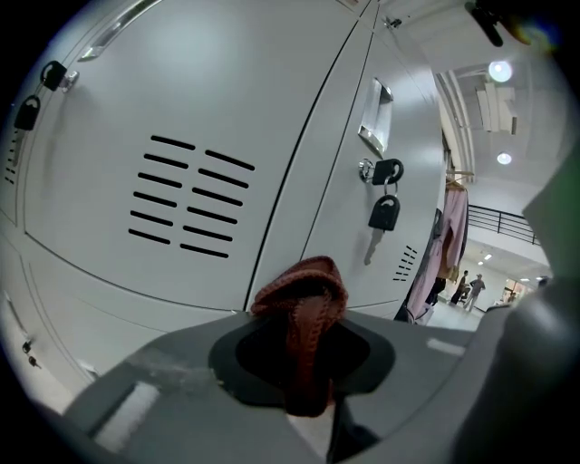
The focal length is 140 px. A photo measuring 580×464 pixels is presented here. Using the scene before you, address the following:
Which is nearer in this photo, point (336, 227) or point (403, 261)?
point (336, 227)

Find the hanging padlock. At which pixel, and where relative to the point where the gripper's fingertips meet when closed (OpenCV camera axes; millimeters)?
[383, 213], offset (58, -70, -21)

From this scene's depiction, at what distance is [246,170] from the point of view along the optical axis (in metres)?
0.076

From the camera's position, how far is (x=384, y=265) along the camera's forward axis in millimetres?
160

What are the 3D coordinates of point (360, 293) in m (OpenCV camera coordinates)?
(0.083, 0.070, 0.151)

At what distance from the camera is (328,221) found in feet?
0.350

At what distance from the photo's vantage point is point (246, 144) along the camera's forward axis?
7.1 centimetres

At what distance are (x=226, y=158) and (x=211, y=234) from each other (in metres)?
0.046

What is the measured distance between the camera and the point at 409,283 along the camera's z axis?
0.226m

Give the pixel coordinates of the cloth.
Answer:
[304,304]

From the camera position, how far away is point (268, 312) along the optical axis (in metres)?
0.082

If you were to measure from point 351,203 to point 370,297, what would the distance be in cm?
13.7

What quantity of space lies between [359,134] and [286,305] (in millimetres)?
151

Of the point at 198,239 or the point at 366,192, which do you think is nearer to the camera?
the point at 198,239

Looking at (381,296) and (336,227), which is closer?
(336,227)

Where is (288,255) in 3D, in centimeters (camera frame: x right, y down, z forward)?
(-0.3, 1.4, 10.0)

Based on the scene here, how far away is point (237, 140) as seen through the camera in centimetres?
6.9

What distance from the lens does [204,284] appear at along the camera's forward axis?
3.17 inches
